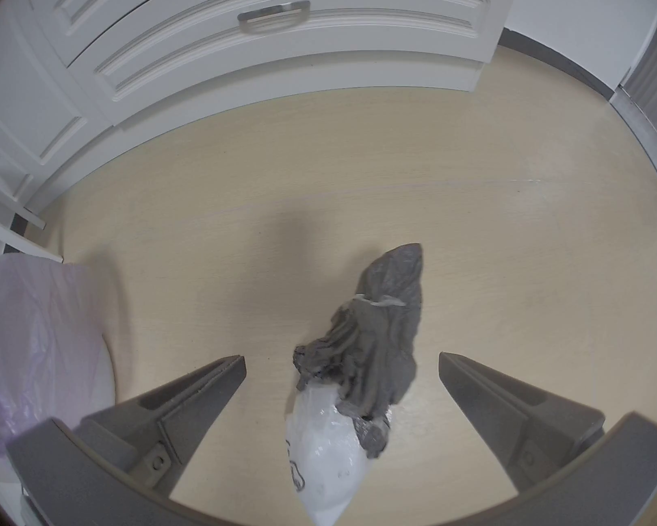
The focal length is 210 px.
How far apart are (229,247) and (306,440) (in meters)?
0.221

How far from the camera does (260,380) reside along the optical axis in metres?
0.201

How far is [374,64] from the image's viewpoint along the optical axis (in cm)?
28.1

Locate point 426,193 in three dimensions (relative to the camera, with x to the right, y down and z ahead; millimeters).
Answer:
(130, -91, 252)

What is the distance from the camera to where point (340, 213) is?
25.2 cm

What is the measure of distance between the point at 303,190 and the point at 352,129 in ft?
0.457

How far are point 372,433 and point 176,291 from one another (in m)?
0.270

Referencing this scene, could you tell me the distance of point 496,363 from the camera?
18.1cm

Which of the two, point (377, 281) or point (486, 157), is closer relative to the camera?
point (377, 281)

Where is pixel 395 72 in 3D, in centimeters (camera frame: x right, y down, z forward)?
(12.4, -35.9, 29.7)

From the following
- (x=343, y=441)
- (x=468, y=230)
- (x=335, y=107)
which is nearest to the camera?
(x=343, y=441)

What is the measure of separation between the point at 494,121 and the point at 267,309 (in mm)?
522

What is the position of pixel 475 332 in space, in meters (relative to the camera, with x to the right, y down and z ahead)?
(0.161, 0.078, 0.195)

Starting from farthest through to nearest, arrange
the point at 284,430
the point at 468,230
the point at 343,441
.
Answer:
the point at 468,230, the point at 284,430, the point at 343,441

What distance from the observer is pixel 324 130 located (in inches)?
11.90

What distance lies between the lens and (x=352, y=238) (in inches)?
9.48

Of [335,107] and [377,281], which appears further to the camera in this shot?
[335,107]

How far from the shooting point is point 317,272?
232mm

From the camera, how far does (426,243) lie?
0.759ft

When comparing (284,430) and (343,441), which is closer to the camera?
(343,441)

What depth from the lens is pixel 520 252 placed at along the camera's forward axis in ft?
0.709

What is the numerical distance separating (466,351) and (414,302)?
0.126 meters

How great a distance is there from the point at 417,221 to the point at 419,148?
132 millimetres
